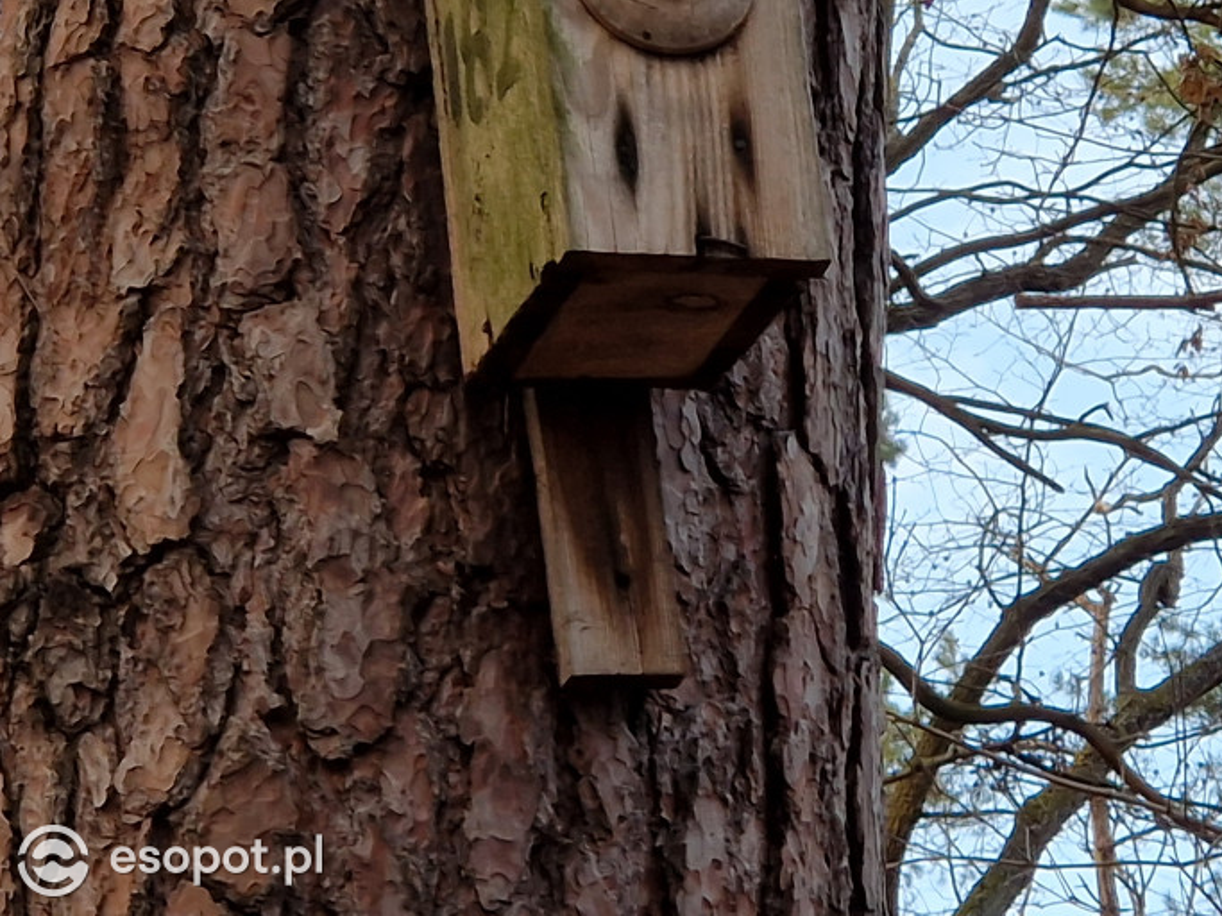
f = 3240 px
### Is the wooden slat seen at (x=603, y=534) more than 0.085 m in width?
No.

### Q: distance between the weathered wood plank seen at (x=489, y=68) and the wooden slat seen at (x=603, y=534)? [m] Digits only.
0.26

